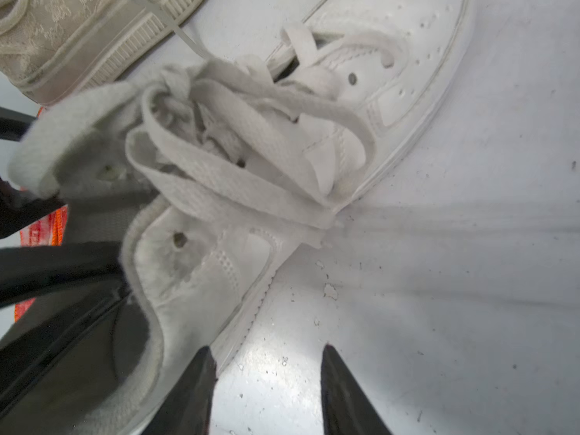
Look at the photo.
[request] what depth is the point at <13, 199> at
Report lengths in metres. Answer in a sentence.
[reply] Seen from the camera, the point at <13, 199> lies at a depth of 0.125 metres.
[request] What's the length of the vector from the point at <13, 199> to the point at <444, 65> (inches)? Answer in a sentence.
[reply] The point at <13, 199> and the point at <444, 65> are 9.2 inches apart.
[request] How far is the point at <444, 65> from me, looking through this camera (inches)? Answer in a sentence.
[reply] Seen from the camera, the point at <444, 65> lies at a depth of 5.5 inches.
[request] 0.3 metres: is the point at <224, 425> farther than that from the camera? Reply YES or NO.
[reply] NO
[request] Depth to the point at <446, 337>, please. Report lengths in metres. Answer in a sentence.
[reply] The distance from the camera to the point at <446, 337> is 0.140 metres.
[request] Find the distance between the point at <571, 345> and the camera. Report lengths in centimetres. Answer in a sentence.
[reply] The distance from the camera to the point at <571, 345> is 12.8 centimetres.
